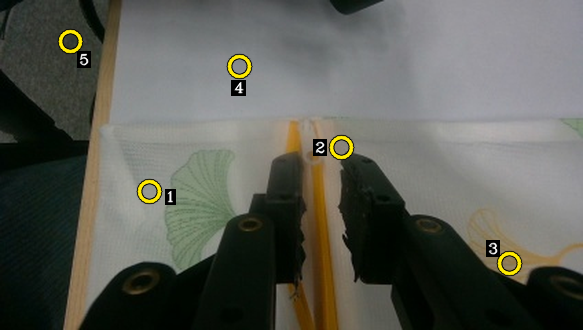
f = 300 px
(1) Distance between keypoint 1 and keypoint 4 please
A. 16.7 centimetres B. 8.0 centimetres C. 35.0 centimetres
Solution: B
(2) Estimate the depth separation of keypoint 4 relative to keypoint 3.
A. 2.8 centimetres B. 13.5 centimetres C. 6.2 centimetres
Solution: A
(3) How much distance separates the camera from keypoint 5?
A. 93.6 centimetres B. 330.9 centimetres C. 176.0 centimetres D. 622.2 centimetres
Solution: A
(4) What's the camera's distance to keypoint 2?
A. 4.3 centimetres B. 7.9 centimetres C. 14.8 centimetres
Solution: C
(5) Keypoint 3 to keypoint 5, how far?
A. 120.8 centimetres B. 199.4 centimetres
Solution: A
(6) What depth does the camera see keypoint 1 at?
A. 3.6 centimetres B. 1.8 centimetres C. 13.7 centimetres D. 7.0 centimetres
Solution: C
